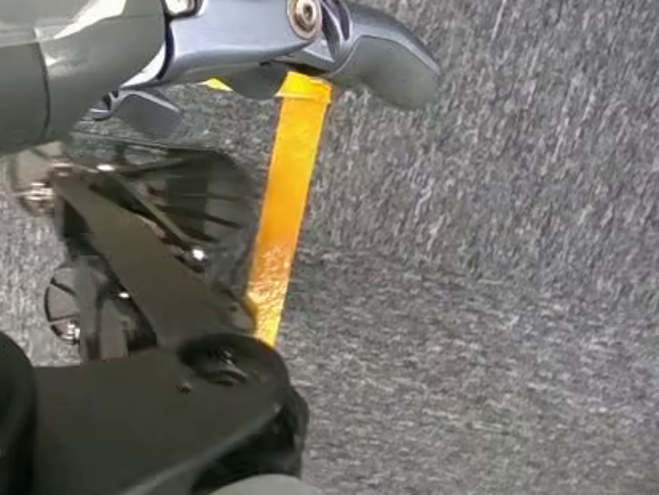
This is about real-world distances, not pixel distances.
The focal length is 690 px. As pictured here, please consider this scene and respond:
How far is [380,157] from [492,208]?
0.107 m

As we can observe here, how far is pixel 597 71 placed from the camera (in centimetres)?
55.2

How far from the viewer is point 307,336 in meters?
0.645

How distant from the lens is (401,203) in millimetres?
593

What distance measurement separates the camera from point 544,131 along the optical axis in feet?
1.878

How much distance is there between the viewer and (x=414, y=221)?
0.600 meters

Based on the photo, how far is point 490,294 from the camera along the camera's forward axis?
0.637 metres

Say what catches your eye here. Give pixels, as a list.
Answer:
- grey carpet (632, 320)

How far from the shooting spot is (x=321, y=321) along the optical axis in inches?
25.16

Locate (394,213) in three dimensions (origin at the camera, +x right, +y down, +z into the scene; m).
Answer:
(0.054, -0.029, 0.596)

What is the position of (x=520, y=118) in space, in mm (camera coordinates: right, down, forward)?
(150, -102, 566)

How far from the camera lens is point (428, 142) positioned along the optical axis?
57.0cm

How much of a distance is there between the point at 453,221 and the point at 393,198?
0.057m
